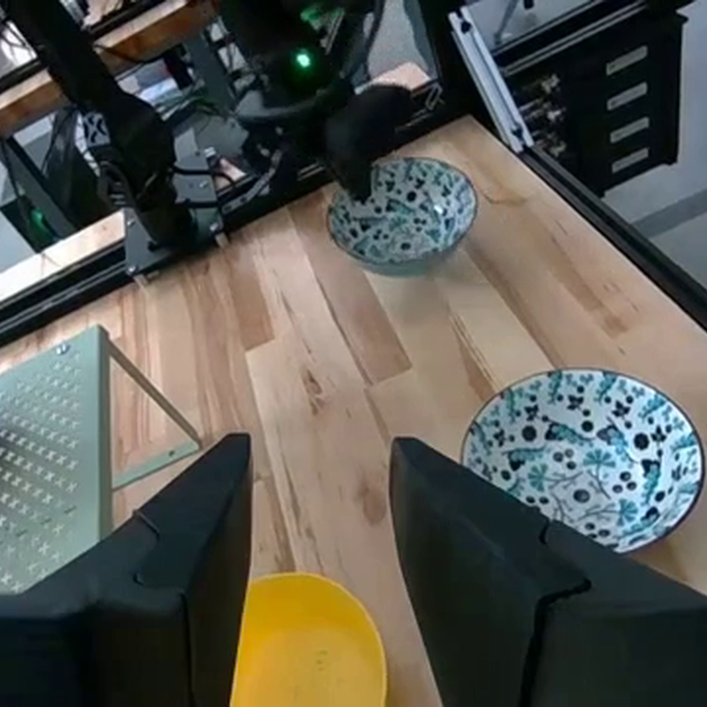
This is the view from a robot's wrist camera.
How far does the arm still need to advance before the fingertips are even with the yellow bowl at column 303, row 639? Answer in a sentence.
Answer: To be level with the yellow bowl at column 303, row 639, the gripper must still advance 22.6 cm.
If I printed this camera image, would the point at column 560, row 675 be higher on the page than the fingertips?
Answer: No.
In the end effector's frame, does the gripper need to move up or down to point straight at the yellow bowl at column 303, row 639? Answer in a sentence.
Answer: In gripper coordinates, pointing straight at the yellow bowl at column 303, row 639 requires the gripper to move down.
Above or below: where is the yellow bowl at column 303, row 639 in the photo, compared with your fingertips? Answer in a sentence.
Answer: In the photo, the yellow bowl at column 303, row 639 is below the fingertips.
